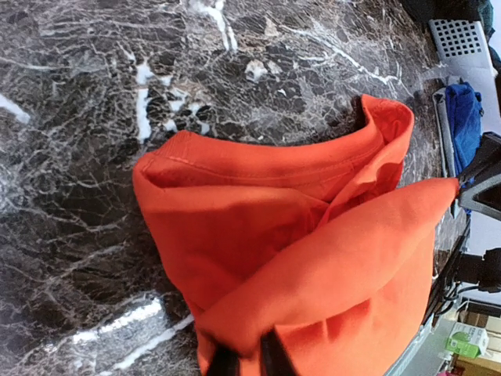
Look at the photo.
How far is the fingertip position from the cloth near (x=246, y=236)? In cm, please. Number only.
4.5

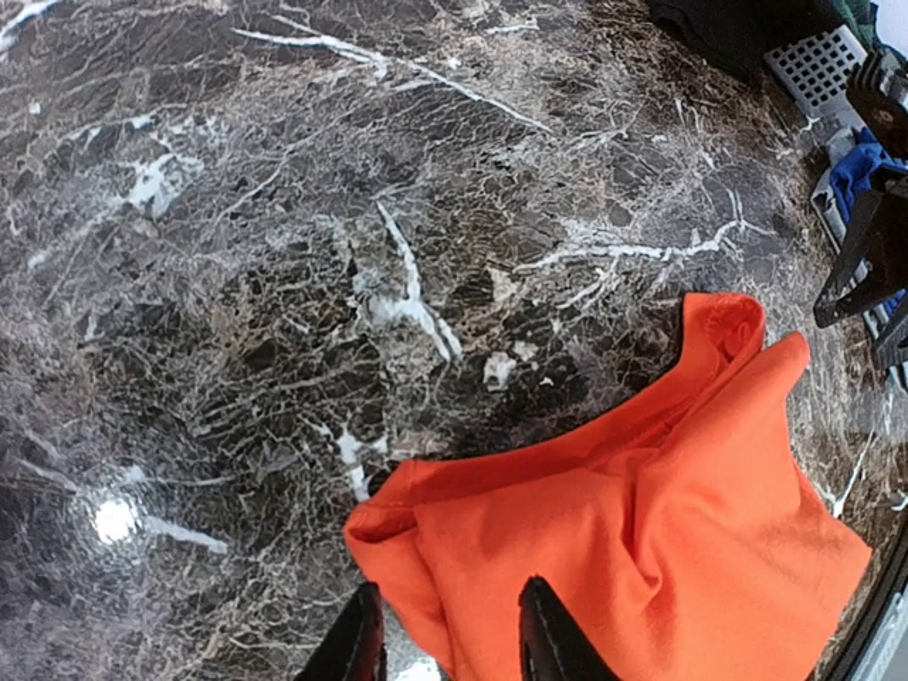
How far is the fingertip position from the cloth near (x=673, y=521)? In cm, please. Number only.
8.8

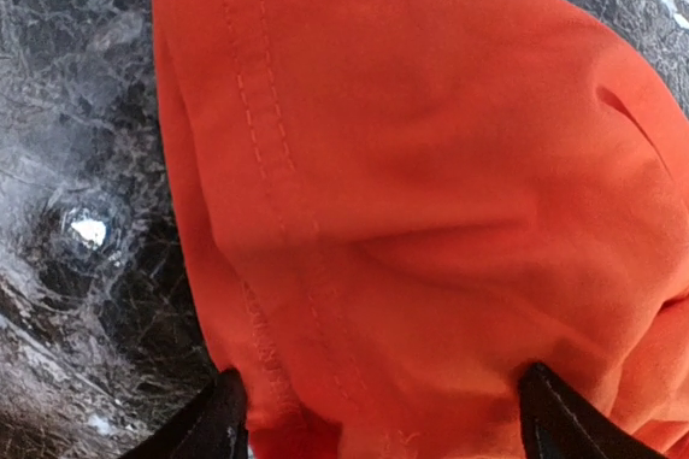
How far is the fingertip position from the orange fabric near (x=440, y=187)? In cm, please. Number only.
5.3

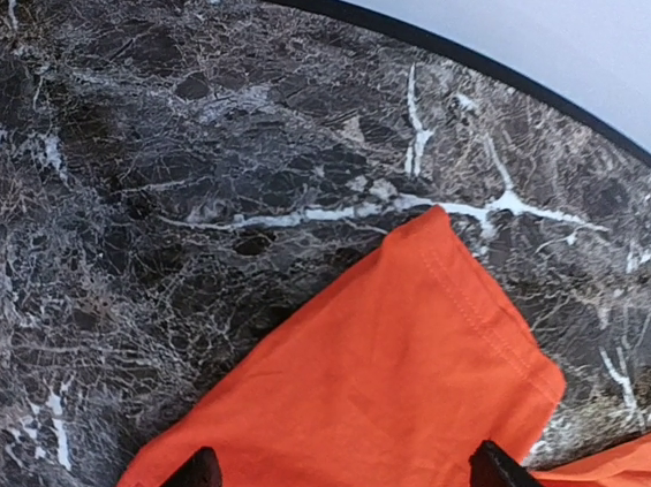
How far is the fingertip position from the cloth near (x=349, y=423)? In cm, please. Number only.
8.9

